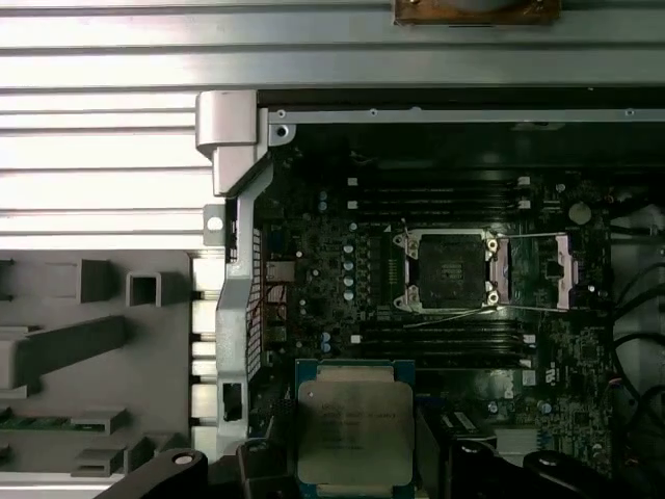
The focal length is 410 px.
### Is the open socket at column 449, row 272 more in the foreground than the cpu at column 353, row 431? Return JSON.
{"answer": false}

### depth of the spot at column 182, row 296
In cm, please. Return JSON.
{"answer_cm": 38.6}

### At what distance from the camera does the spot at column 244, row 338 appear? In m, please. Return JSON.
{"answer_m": 0.218}

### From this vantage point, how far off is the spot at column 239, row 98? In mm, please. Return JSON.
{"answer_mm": 221}

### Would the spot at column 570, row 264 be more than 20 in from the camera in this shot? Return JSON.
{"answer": false}

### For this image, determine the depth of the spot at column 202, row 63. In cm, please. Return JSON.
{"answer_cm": 39.7}

